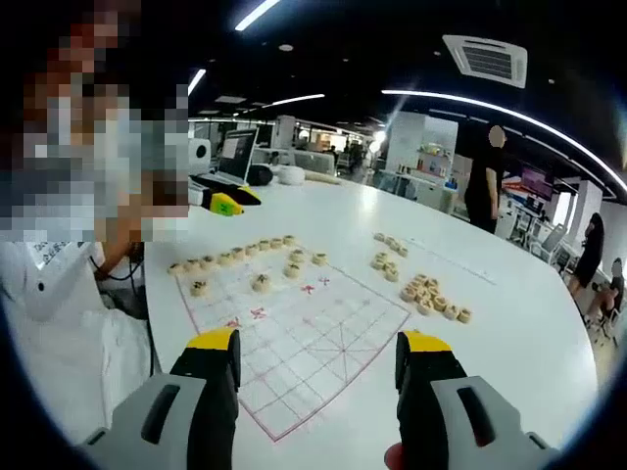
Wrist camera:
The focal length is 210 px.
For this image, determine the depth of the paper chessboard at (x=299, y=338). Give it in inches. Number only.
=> 9
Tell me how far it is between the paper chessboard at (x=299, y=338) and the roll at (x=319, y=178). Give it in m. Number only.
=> 1.08
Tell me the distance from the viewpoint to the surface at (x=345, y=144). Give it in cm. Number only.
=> 509
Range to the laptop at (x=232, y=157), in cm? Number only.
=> 87
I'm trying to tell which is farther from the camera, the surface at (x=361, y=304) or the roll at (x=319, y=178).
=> roll at (x=319, y=178)
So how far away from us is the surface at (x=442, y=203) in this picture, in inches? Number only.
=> 111
